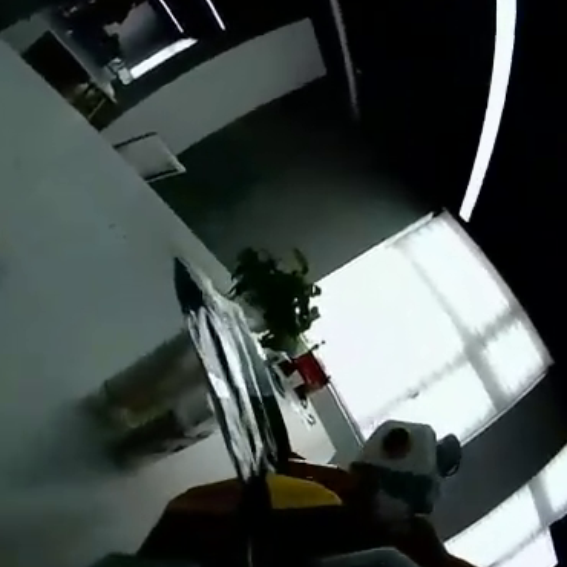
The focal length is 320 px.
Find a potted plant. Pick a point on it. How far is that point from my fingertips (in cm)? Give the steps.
Where the fingertips would meet: pixel (238, 452), depth ~ 12.4 cm
Potted plant: pixel (278, 291), depth ~ 106.6 cm
Forward = object depth - fingertip depth = 106.6 - 12.4 = 94.2 cm
Right of the fingertips ~ 11.4 cm
Down from the fingertips ~ -16.9 cm
Distance = sqrt(forward**2 + right**2 + down**2) = sqrt(94.2**2 + 11.4**2 + (-16.9)**2) = 96.4 cm
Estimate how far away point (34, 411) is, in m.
0.220
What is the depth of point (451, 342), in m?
2.231
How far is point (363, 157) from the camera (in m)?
2.820
